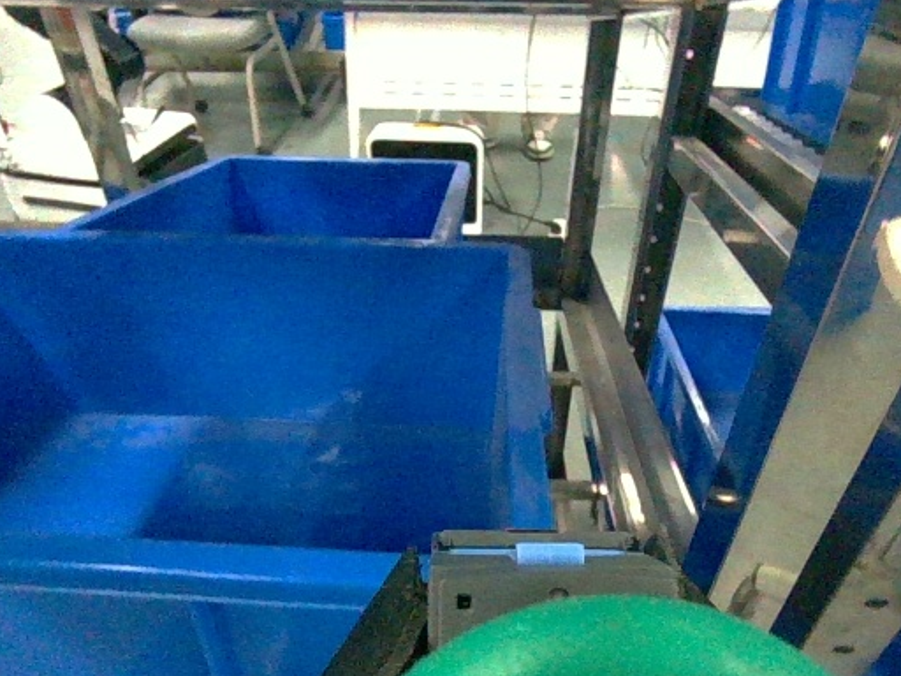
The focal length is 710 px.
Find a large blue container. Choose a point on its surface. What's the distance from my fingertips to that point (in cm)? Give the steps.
Where the fingertips would meet: at (531, 571), depth ~ 10.1 cm
Large blue container: at (271, 196), depth ~ 102.2 cm
Forward = object depth - fingertip depth = 102.2 - 10.1 = 92.1 cm
Right of the fingertips ~ -29.5 cm
Down from the fingertips ~ -33.6 cm
Total distance = sqrt(forward**2 + right**2 + down**2) = sqrt(92.1**2 + (-29.5)**2 + (-33.6)**2) = 102.4 cm
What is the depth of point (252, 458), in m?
0.593
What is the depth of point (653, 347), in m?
1.193
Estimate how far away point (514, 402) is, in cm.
35.8
